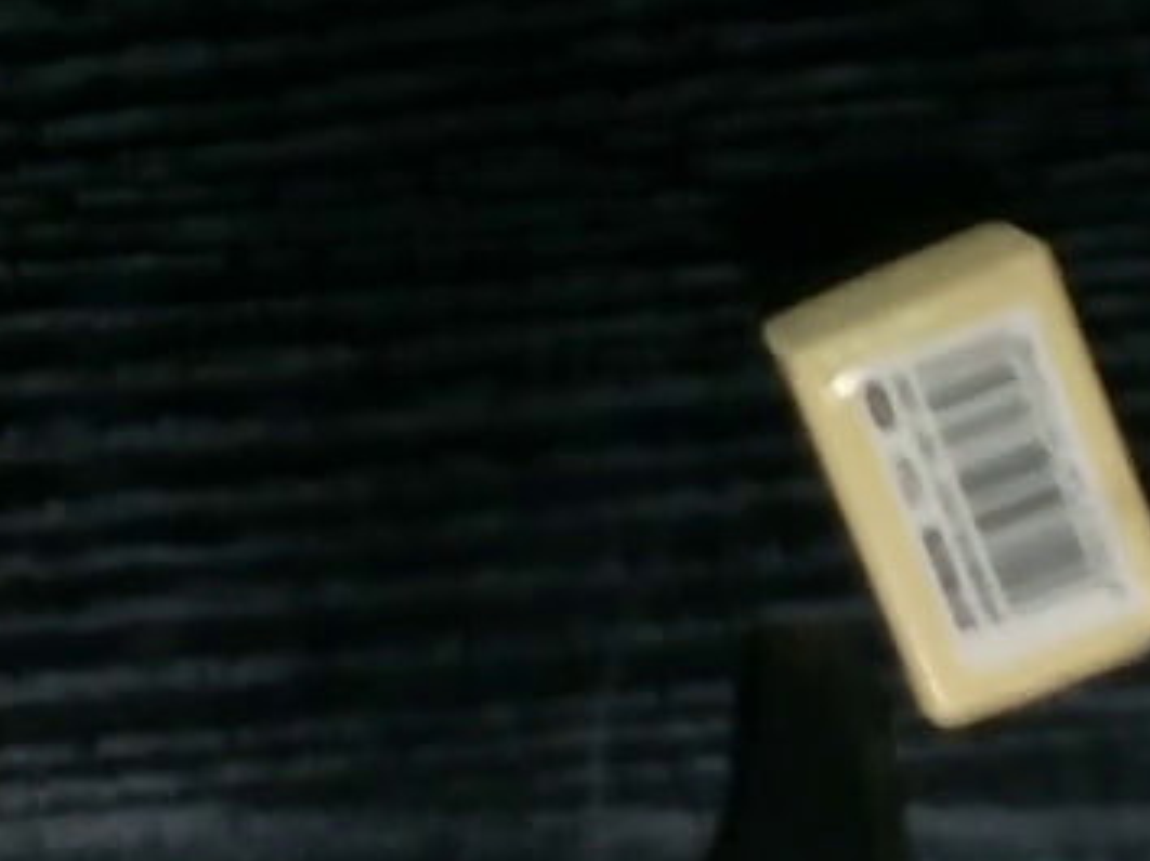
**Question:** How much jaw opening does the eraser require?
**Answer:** Approximately 2.3 cm

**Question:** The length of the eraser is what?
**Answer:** Approximately 3.7 cm

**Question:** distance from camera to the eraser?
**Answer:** Approximately 15.7 cm

